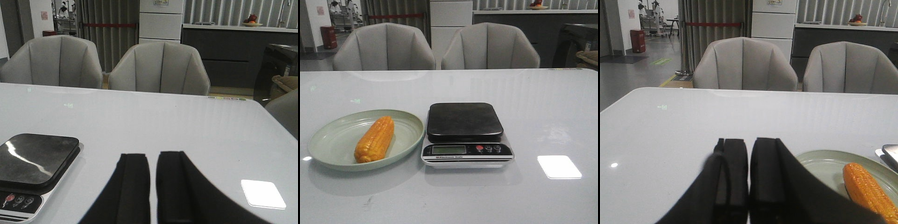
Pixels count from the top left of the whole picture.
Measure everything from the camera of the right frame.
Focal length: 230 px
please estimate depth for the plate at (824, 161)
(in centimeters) Around 43.4 centimeters.
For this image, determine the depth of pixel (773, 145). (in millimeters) Depth: 105 millimeters.
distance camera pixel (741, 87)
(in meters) The depth is 1.193 meters.
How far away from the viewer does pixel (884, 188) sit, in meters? Maybe 0.374 meters.
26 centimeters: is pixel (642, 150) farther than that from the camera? yes
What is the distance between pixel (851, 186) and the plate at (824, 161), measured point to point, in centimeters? ~9.2 centimeters
